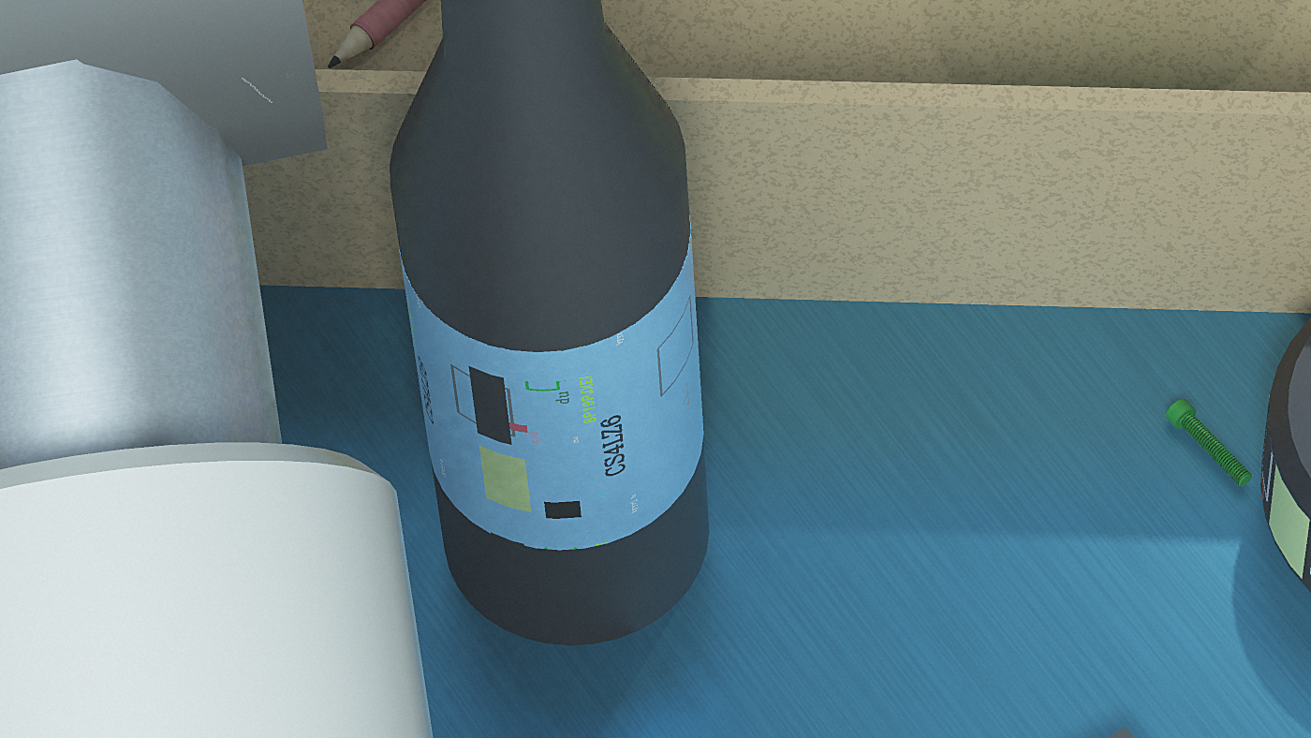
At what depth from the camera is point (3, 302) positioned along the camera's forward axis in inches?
22.44

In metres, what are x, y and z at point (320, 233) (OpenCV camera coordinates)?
(-0.077, -0.031, 1.101)

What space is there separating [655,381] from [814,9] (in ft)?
0.63

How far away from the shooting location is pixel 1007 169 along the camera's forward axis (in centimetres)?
106.4

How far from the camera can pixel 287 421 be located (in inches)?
43.21

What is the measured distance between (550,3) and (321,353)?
22.6 centimetres

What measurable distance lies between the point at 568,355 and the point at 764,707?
12.0 centimetres

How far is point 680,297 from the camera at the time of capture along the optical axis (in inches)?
38.62

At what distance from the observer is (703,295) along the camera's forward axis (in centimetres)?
111.2

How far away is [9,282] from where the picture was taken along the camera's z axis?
0.57 meters

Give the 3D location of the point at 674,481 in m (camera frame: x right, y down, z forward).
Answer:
(0.004, 0.024, 1.027)

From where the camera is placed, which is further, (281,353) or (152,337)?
(281,353)

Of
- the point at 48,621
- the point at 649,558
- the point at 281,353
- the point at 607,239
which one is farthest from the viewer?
the point at 281,353

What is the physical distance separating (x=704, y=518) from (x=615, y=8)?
155 millimetres

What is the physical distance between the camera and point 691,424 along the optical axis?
3.353ft

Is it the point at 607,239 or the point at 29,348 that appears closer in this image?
the point at 29,348

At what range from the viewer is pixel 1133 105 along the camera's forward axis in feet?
3.43
